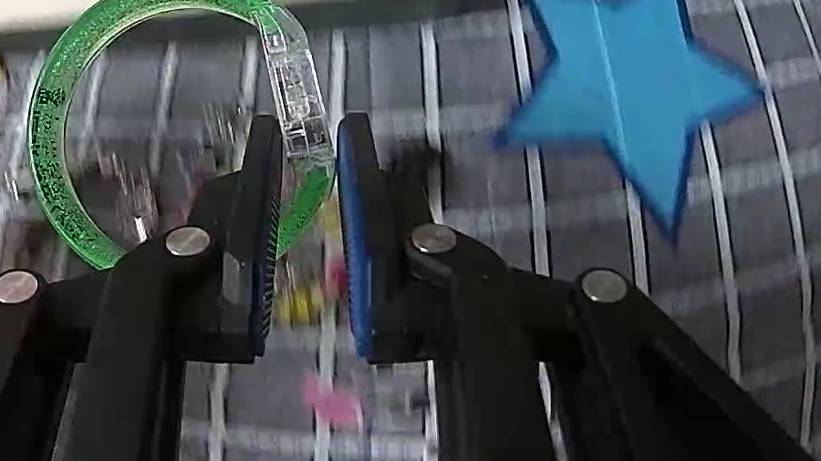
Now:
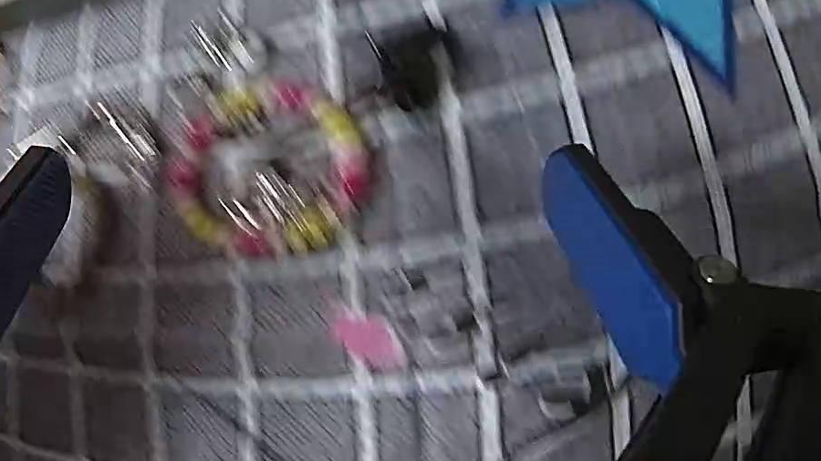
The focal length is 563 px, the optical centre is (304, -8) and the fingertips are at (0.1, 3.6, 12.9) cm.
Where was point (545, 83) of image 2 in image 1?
[520, 214]
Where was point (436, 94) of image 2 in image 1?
[426, 207]
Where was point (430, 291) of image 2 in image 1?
[394, 374]
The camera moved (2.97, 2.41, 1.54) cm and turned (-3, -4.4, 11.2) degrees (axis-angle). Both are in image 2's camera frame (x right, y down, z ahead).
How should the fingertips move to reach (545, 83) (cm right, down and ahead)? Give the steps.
In image 1: (520, 214)
Lens distortion: too large to triangulate
Depth by eye: about 16.2 cm
Right of the camera: about 7.5 cm
Down from the camera: about 2.8 cm
Offset = (right, down, depth) - fingertips = (7.5, 2.8, 16.2) - (0.1, 3.6, 12.9) = (7.4, -0.8, 3.3) cm
Would the fingertips close on that exact spot? no
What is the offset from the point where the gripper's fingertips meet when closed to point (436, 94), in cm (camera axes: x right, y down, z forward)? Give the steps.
In image 1: (426, 207)
Lens distortion: too large to triangulate
Depth by eye: about 17.4 cm
Right of the camera = (x - centre x) * depth / focal length = (436 - 304) * 17.4 / 563 = 4.1 cm
Down from the camera = (y - centre y) * depth / focal length = (94 - (-8)) * 17.4 / 563 = 3.2 cm
Offset = (right, down, depth) - fingertips = (4.1, 3.2, 17.4) - (0.1, 3.6, 12.9) = (4.0, -0.4, 4.5) cm
Would the fingertips close on that exact spot? no
